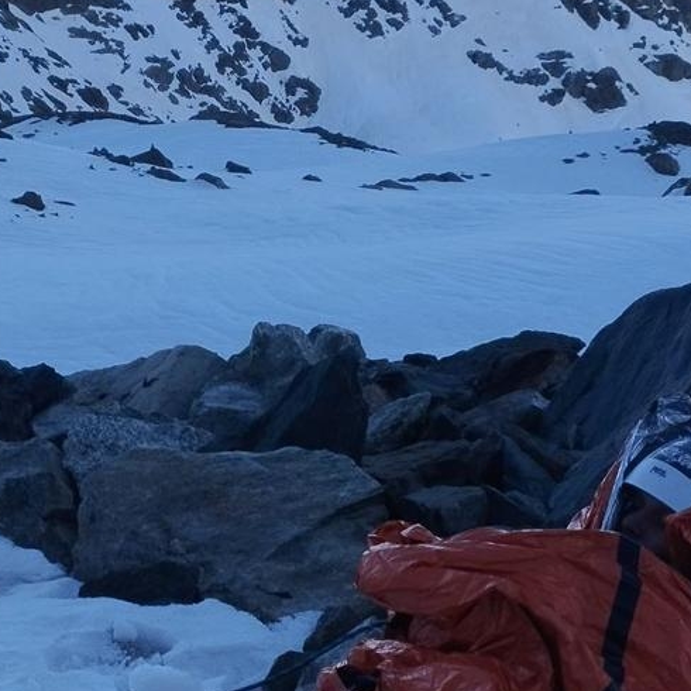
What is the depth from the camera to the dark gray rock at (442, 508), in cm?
570.7
